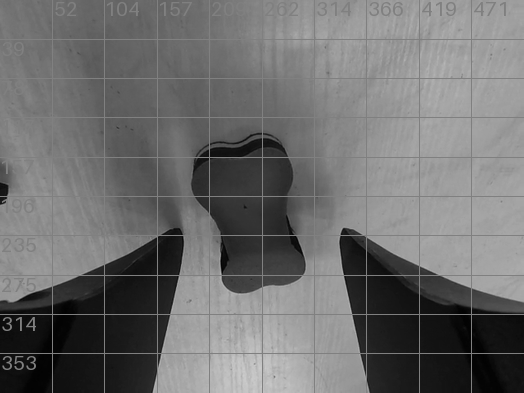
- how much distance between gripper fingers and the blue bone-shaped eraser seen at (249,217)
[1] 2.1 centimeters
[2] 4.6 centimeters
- [1]
